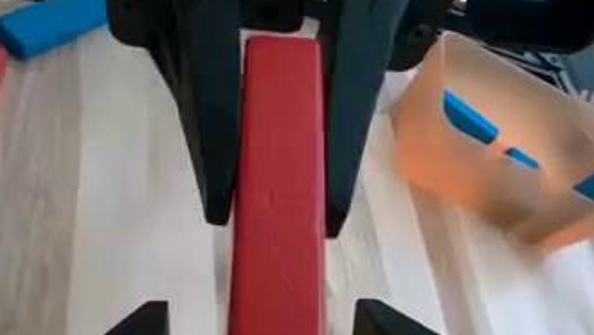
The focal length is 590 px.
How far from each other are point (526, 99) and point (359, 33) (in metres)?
0.510

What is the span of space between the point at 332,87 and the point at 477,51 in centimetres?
48.1

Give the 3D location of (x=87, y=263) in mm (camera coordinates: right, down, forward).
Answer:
(-118, 54, 315)

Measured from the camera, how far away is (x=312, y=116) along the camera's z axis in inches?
4.23

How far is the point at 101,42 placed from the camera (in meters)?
0.426

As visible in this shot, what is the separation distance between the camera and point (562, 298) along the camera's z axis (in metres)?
0.512

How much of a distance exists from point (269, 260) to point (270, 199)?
0.011 m

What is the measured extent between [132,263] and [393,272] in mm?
194

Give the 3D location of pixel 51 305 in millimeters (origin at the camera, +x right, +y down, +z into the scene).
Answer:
(-130, 72, 290)

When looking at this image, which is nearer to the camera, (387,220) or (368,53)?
(368,53)

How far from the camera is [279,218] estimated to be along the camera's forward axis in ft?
0.313

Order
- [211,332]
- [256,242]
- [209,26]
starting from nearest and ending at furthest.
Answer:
[256,242]
[209,26]
[211,332]

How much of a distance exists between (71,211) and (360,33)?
260 mm

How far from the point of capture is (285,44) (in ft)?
0.382

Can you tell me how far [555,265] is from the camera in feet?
1.747

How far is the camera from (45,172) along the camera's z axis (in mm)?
337

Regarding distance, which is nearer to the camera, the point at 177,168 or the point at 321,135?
the point at 321,135

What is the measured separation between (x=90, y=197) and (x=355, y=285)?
0.614ft

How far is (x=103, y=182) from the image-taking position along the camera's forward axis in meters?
0.354

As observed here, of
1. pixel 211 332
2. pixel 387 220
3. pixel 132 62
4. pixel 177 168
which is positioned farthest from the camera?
pixel 387 220

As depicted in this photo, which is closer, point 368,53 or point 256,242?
point 256,242

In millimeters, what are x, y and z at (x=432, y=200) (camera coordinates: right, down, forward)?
(109, 29, 505)

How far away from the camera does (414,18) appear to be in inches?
6.19
